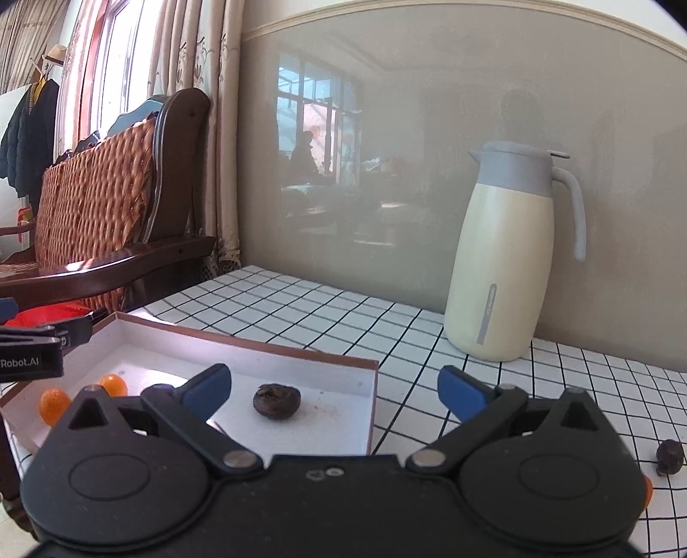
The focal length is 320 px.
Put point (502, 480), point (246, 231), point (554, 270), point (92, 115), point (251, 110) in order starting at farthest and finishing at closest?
point (92, 115), point (246, 231), point (251, 110), point (554, 270), point (502, 480)

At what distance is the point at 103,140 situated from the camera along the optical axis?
0.744m

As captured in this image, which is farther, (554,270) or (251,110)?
(251,110)

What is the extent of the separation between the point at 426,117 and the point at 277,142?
0.306 metres

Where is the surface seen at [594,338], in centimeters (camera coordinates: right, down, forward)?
(42.6, 7.7, 39.5)

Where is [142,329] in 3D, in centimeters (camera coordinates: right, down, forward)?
(-23.4, 4.5, 33.6)

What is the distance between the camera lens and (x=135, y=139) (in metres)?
0.569

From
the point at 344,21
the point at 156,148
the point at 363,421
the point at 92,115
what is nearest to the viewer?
the point at 363,421

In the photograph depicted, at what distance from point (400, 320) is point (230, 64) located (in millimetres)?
632

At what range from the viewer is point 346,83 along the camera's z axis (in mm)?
489

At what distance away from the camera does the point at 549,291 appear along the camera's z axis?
1.386 feet

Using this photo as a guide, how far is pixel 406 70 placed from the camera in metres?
0.432

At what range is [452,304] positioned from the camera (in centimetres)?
40.3

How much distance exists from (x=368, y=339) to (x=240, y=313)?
196 mm

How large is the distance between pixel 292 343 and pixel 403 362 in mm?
141

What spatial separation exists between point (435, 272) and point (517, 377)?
0.760 feet

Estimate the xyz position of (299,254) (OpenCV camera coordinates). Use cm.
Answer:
(-7.4, -7.5, 64.6)

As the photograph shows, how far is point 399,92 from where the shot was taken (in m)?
0.451

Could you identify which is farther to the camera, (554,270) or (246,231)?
(246,231)

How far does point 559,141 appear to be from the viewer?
1.147 feet

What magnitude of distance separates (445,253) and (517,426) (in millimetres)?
453

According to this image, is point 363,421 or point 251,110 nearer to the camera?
point 363,421

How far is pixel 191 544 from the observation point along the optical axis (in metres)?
0.033
